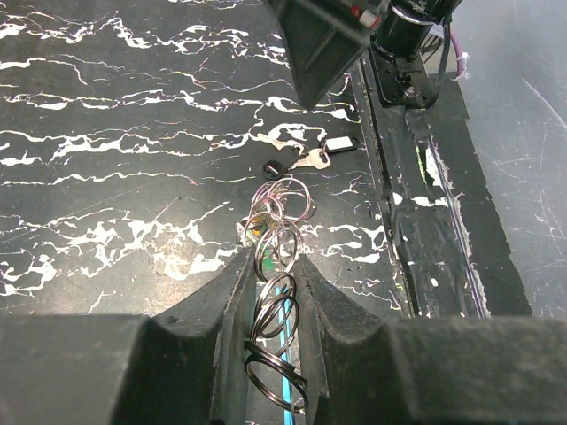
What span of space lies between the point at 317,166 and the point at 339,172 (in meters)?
0.025

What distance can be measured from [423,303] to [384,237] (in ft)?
0.237

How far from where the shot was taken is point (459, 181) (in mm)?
391

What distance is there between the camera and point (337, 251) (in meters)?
0.338

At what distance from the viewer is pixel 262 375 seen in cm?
28.8

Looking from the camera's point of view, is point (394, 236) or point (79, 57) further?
point (79, 57)

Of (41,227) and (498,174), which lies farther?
(498,174)

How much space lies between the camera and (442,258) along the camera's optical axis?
35.3cm

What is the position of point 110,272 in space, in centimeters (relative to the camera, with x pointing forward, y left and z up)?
(30.2, 14.6, -5.0)

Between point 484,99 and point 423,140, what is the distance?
0.415ft

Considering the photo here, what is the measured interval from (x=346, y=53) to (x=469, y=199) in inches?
9.37

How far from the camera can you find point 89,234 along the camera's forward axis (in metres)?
0.313

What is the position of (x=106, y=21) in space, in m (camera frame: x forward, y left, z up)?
(0.422, 0.209, 0.238)

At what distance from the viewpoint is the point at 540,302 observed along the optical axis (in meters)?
0.345

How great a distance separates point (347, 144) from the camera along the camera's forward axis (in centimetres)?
38.9

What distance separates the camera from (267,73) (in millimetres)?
421

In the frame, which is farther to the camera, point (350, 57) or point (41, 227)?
point (41, 227)
